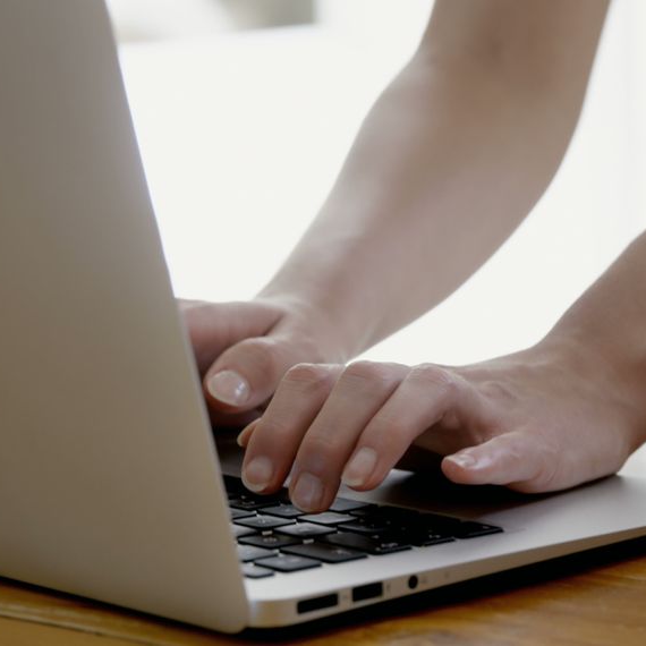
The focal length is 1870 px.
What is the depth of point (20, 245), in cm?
65.5
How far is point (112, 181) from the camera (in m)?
0.631
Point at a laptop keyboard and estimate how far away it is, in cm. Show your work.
Pixel: (330, 533)
Edges: (234, 533), (501, 529)
Size in pixels = √((501 - 234)² + (533 - 529)²) = 267 px
Physical size ≈ 10.8 cm
Distance from the camera = focal length · physical size / size in pixels = 1870 · 10.8 / 267 = 75.6 cm
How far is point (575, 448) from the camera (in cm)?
86.9
